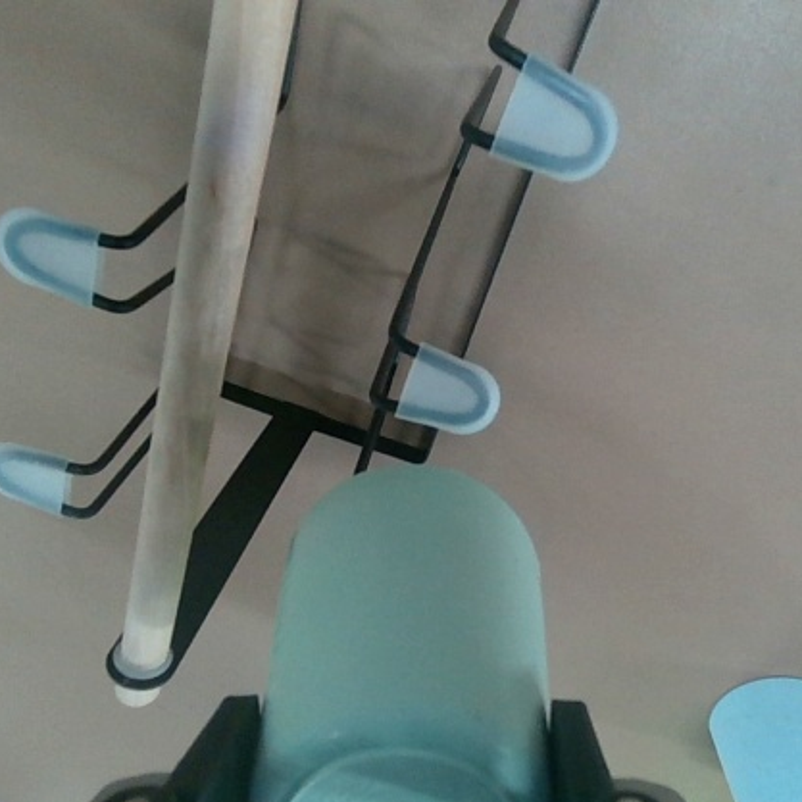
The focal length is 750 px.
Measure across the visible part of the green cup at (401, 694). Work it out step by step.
Physical size ≈ 5.6 cm
Opposite edges: (268, 694), (547, 694)
Size in the image = 547 - 268 = 279 px
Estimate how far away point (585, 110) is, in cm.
15.2
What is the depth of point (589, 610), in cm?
41.5
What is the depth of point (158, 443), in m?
0.18
